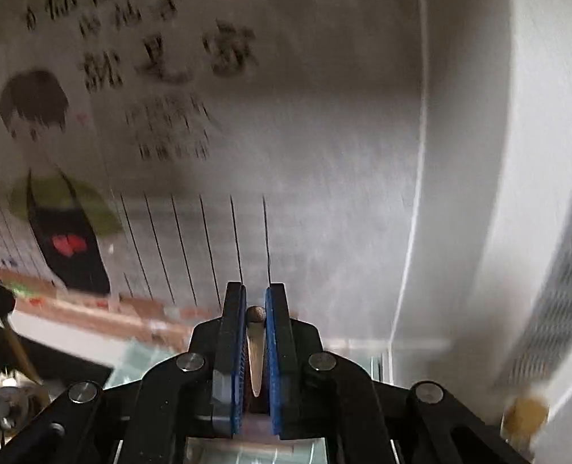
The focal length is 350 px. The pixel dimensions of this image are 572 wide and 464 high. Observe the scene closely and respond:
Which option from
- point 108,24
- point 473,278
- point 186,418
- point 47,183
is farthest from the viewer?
point 47,183

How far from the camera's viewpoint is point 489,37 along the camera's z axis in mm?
158

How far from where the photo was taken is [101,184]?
1.451 feet

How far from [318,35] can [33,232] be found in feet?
1.884

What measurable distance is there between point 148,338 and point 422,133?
55.3cm

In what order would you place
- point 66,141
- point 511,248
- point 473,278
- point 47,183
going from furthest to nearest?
point 47,183, point 66,141, point 473,278, point 511,248

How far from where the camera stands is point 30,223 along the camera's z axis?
511mm

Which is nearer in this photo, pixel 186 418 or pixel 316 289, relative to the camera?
pixel 186 418

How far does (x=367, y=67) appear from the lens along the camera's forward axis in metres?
0.323

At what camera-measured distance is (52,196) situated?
46.9cm

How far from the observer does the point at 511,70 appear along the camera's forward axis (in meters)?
0.141

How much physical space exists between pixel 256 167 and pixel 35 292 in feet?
1.964

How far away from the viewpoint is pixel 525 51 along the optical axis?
132 mm

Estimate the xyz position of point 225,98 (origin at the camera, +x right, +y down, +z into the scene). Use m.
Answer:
(-0.065, -0.146, 0.360)

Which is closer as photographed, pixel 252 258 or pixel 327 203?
pixel 327 203

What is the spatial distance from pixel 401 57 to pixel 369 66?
35 millimetres

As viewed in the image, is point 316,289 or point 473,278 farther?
point 316,289

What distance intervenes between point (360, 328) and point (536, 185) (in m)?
0.390

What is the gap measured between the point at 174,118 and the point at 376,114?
22.9 centimetres

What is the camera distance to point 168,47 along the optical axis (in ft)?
1.094

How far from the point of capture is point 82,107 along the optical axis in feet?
1.251

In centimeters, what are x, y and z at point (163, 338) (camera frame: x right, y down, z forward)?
(-21.5, 19.5, 58.1)

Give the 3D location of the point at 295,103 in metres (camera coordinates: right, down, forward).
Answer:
(0.011, -0.136, 0.354)
